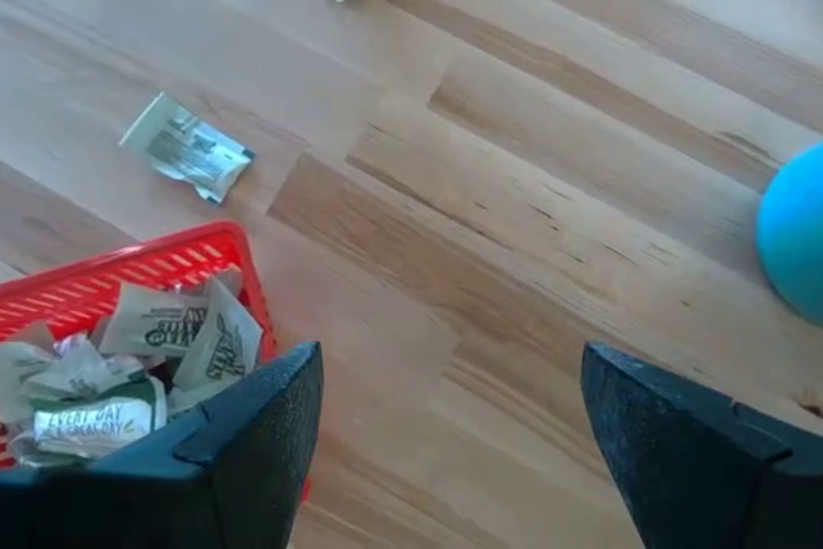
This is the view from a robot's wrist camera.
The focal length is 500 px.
Measured from the fingertips, the basket at x=66, y=296 is 19.0 centimeters away.
Getting the TCP in line with the green packet at x=80, y=427 takes 14.5 centimeters to the left and 7.1 centimeters down.
Counting only the direction the gripper points, the green packet at x=80, y=427 is ahead of the jaw tips by 6.8 centimeters.
